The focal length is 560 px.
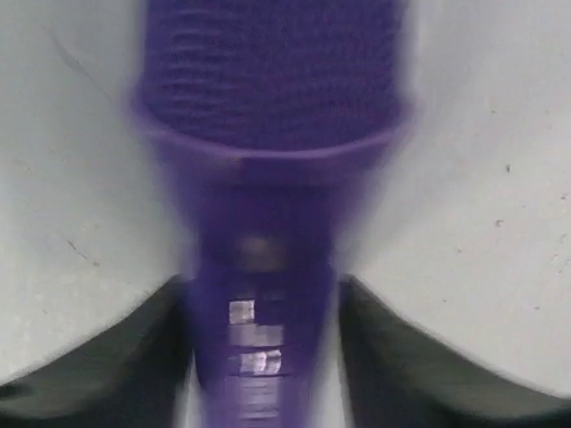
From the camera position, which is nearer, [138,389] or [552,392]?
[138,389]

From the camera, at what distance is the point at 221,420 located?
0.146 m

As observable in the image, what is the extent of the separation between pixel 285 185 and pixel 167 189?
0.103 ft

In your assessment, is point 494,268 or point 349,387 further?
point 494,268

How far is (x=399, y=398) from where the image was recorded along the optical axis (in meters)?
0.084

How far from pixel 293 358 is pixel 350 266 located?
3.0cm

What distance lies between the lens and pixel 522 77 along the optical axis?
130mm

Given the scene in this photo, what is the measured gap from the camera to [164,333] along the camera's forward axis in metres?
0.110

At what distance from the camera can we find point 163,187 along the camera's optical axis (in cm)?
13.4

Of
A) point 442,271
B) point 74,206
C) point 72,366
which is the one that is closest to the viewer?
point 72,366

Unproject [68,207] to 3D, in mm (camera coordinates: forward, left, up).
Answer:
(134, 53, 2)

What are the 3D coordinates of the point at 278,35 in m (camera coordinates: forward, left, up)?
(0.112, 0.001, 0.035)

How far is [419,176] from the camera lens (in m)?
0.141

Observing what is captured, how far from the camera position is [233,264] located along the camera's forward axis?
0.419ft

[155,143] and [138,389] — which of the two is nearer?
[138,389]

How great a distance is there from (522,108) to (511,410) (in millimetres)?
91

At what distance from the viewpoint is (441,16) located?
0.121 metres

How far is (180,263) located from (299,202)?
41 mm

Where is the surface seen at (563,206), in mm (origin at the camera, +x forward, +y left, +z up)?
(150, -73, 2)

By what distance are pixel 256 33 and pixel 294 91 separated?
0.55 inches

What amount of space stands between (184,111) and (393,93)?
0.155ft

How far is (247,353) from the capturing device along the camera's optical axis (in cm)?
13.7

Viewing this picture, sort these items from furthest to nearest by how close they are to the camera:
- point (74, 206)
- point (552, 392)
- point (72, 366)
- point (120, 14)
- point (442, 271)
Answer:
point (552, 392) → point (442, 271) → point (74, 206) → point (120, 14) → point (72, 366)
